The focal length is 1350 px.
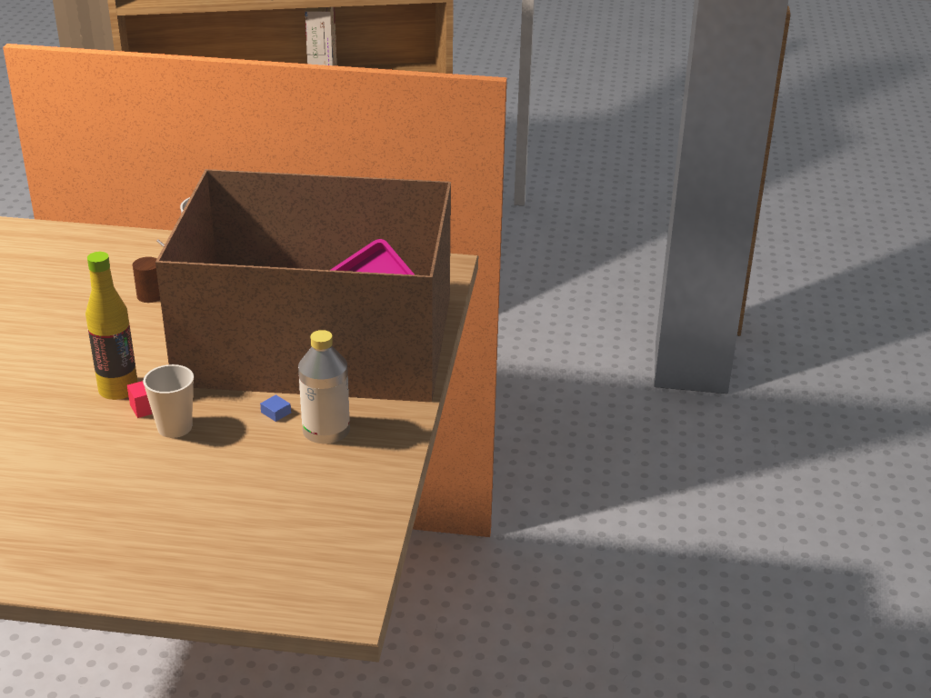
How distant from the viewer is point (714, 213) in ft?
11.04

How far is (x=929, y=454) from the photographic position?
3457 millimetres

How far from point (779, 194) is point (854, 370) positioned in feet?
3.46

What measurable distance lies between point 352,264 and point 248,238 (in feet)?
0.67

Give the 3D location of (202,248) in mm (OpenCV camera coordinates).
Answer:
(-426, -162, 2184)

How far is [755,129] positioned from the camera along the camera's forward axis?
10.594 feet

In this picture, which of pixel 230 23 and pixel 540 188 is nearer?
pixel 230 23

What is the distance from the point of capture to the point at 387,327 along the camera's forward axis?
1.97 m

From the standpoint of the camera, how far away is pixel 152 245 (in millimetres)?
2421

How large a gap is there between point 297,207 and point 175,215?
67.2 centimetres

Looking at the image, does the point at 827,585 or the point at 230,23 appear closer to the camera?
the point at 827,585

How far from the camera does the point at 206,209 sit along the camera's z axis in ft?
7.21

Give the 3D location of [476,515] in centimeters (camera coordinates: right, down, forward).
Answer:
(2.6, 38.8, 313.9)

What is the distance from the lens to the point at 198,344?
201.6 cm

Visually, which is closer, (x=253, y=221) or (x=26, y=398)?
(x=26, y=398)

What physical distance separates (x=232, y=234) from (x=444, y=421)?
0.90 metres

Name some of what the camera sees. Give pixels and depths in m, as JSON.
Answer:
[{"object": "cylinder", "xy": [145, 279], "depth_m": 2.237}]

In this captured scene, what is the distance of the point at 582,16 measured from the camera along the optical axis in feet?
19.85
